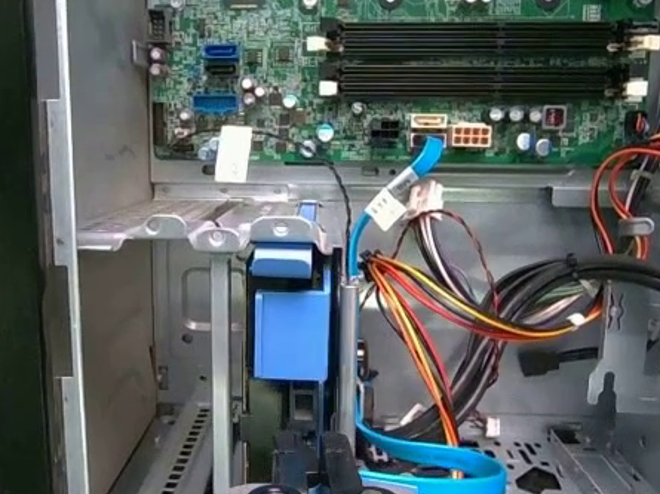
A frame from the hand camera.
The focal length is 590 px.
I want to know how far the spot at pixel <426, 373> is from the camera.
=> 257 mm.
Estimate how far from the lens the spot at pixel <166, 74> is.
=> 289 mm.
The spot at pixel <451, 316> or the spot at pixel <248, 239>, which one's closer?
=> The spot at pixel <248, 239>.
Give me the depth of the spot at pixel <227, 155>.
=> 239 mm.
Next: the spot at pixel <218, 327> or the spot at pixel <165, 398>, which is closer to the camera?
=> The spot at pixel <218, 327>.
